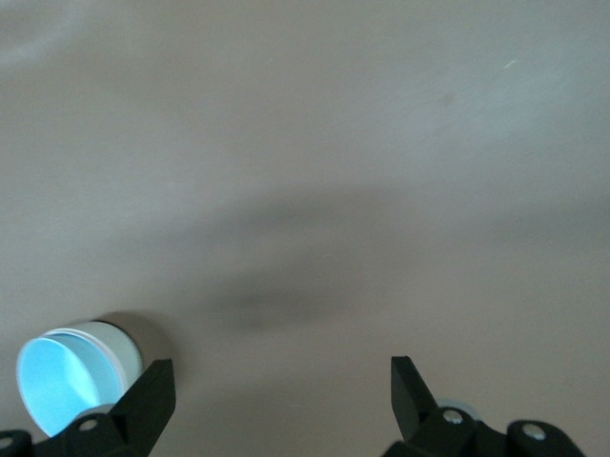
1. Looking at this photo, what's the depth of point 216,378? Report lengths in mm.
approximately 413 millimeters
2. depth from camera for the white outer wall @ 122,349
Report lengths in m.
approximately 0.407 meters
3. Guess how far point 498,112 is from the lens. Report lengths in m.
approximately 0.319 meters
